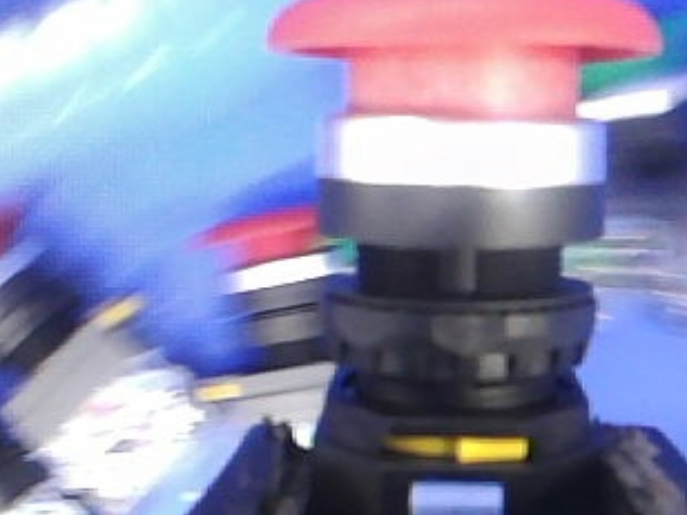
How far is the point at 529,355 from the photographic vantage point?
0.099 metres

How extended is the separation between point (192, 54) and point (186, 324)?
0.259ft

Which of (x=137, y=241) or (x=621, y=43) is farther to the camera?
(x=137, y=241)

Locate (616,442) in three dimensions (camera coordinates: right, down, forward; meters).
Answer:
(0.027, 0.018, 0.107)

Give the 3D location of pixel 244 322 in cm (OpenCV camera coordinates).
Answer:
(-2.6, 1.7, 28.8)

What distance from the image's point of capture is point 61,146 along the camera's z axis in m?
0.323

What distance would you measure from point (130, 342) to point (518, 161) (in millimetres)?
218

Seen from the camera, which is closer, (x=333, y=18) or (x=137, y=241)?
(x=333, y=18)

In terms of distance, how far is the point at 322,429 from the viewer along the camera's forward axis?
108 mm

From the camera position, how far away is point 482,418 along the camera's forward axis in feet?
0.326

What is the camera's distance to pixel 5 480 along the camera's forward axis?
0.943 ft

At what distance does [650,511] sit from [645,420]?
0.728ft

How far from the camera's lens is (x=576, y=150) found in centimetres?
9.6

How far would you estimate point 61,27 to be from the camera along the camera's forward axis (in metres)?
0.327

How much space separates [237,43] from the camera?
0.324 m

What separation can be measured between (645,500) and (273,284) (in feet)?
0.645

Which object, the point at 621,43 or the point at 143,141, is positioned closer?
the point at 621,43

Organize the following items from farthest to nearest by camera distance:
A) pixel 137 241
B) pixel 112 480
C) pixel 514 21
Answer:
1. pixel 137 241
2. pixel 112 480
3. pixel 514 21

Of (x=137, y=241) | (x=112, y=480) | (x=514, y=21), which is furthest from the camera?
(x=137, y=241)

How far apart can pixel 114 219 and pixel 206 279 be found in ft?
0.105

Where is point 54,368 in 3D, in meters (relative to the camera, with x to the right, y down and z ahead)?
(-0.073, 0.028, 0.288)

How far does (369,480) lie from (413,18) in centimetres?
4.1

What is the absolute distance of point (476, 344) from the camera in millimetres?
97
